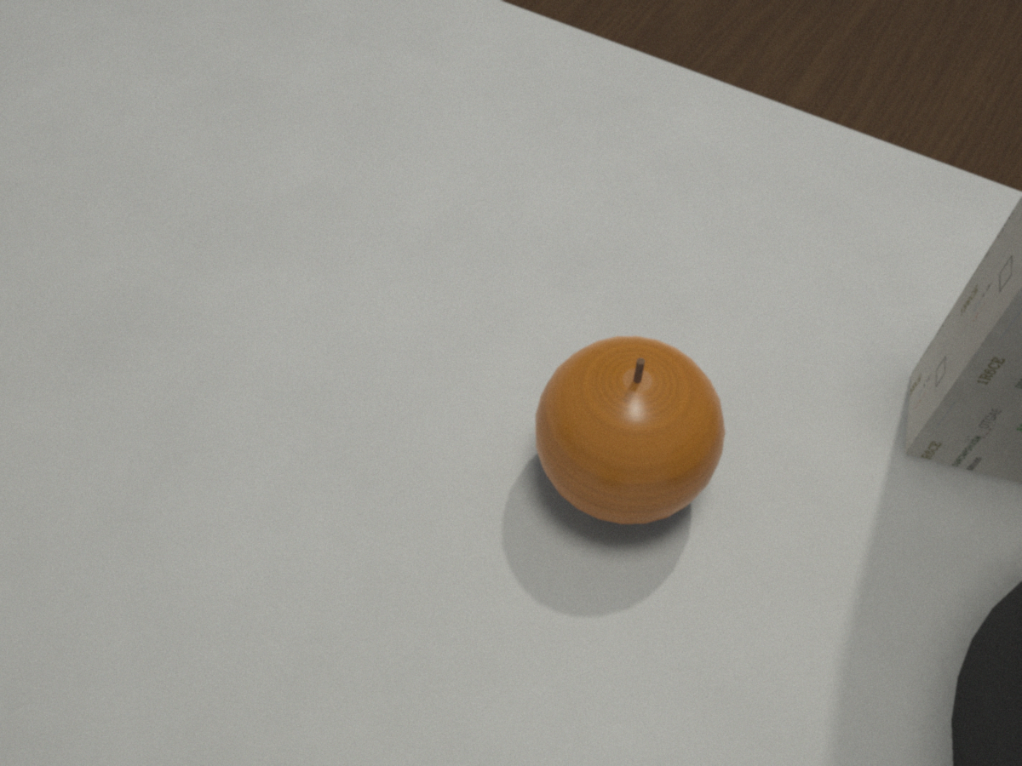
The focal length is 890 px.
### i need the depth for the spot at 920,406
Reply in plain English.
Measured from the camera, the spot at 920,406 is 322 millimetres away.

### Give me the depth of the spot at 1013,233. Reply in plain English.
The camera depth at the spot at 1013,233 is 268 millimetres.

### Distance of the spot at 1019,392 from the lens? Reply in plain English.
The spot at 1019,392 sits 283 millimetres from the camera.

### Would you say the spot at 500,233 is behind the spot at 594,483, depth-wise, from the camera's view?
Yes

### How far away from the viewer does the spot at 1006,632 sit? Reply in plain English.
The estimated depth of the spot at 1006,632 from the camera is 253 millimetres.

### I want to know how far the spot at 500,233 is from the spot at 104,362. Reply in plain English.
The Euclidean distance from the spot at 500,233 to the spot at 104,362 measures 172 millimetres.

